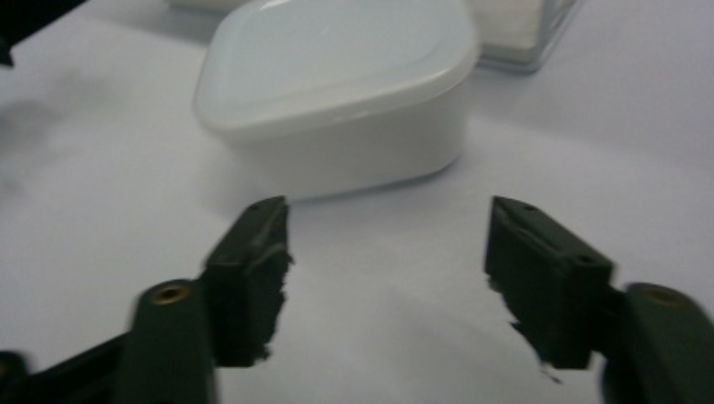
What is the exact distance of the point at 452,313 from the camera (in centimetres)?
15.0

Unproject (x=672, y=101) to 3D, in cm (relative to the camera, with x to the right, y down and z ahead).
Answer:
(15.8, -5.0, 18.2)

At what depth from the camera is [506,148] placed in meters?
0.19

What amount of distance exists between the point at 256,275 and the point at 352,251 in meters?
0.11

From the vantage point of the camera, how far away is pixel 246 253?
0.233 ft

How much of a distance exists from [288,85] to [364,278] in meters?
0.09

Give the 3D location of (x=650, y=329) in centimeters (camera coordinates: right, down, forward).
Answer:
(4.6, 2.0, 5.7)

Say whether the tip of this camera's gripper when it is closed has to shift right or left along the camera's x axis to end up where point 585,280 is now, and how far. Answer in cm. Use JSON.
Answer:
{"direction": "right", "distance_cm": 3.3}

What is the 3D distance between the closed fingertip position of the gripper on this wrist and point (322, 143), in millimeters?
63

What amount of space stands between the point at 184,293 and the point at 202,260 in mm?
140

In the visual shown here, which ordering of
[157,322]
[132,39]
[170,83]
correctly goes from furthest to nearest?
[132,39] → [170,83] → [157,322]

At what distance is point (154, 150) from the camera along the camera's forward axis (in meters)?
0.26

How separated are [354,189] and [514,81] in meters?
0.12

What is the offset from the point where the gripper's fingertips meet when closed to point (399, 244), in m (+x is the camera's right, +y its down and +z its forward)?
(0.012, 0.014, 0.060)

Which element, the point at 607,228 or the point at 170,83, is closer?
the point at 607,228

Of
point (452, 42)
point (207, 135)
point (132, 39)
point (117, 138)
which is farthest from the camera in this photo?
point (132, 39)

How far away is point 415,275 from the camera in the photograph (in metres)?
0.16

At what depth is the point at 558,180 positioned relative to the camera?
0.564ft

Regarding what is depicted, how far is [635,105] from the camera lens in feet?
0.61

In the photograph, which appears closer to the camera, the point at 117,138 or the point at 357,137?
the point at 357,137

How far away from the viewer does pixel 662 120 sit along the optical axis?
0.581 ft

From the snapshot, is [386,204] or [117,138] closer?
[386,204]

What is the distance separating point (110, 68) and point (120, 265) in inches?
9.53

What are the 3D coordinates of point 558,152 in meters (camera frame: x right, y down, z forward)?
(0.100, -0.024, 0.180)

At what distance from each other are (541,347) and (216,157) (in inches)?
8.58

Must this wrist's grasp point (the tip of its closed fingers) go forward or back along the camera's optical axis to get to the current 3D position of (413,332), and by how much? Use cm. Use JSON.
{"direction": "forward", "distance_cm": 3.7}

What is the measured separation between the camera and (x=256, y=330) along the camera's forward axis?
2.81 inches
